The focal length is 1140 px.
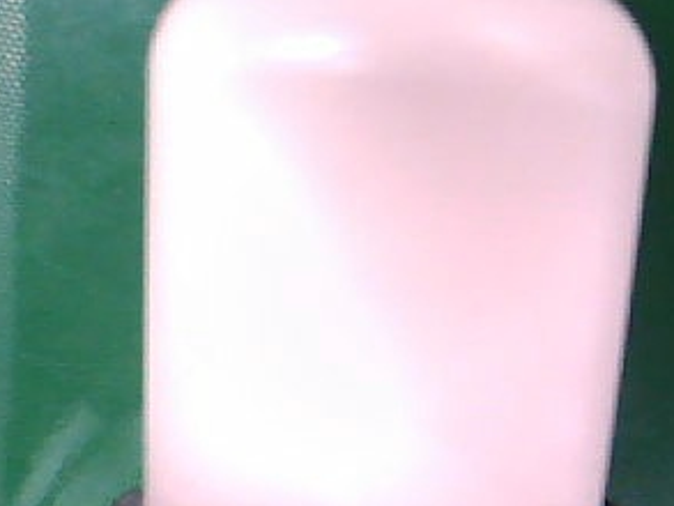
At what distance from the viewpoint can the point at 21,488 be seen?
0.706 ft

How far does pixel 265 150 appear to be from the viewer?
0.308 ft

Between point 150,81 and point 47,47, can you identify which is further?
point 47,47

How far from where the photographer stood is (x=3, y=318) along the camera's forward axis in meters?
0.203

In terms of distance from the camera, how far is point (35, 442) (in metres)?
0.211

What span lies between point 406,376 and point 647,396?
0.356 feet

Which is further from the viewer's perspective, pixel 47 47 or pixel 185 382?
pixel 47 47

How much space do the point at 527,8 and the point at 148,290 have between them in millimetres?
45

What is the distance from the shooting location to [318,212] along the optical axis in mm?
93

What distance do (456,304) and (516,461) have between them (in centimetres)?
1.6

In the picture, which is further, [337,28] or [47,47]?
[47,47]

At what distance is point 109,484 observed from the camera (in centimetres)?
21.2

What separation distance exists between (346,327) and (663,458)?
0.120 meters

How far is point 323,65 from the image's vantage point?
0.092 m

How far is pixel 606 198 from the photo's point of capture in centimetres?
9.9

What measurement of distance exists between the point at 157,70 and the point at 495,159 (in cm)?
3.2

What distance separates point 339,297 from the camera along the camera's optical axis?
94mm

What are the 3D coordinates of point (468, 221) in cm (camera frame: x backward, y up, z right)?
(-9.3, 0.3, 1.1)

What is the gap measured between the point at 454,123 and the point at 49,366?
0.132 m

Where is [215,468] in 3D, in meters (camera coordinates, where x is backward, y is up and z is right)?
(-0.101, -0.019, -0.011)

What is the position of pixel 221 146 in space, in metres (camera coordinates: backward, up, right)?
(-0.096, 0.009, -0.010)
